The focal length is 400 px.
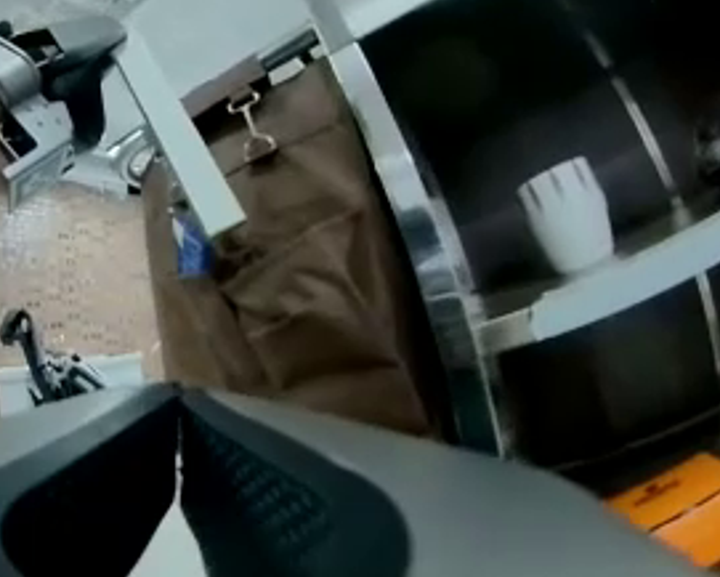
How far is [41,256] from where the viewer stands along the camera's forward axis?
2.433m

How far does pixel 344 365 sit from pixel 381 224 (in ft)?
0.359

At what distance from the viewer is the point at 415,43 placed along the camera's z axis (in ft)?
1.051

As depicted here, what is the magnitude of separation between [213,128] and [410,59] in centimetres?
19.9

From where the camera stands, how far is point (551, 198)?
1.308 feet

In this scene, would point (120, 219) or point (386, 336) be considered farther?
point (120, 219)

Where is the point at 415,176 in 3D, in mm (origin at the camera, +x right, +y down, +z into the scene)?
(42, -76, 290)

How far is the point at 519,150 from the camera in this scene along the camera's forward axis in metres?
0.539

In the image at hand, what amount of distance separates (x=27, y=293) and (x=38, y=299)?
0.096 metres

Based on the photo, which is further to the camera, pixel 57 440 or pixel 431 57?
pixel 431 57

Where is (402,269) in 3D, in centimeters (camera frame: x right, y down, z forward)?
(3.3, -1.4, 32.9)

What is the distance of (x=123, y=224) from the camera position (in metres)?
3.253

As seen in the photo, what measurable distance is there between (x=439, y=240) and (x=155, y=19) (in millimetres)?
2592

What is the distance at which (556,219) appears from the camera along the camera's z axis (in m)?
0.402

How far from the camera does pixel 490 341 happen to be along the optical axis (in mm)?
307

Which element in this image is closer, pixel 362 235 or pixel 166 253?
pixel 362 235

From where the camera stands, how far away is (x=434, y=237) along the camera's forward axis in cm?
29.0
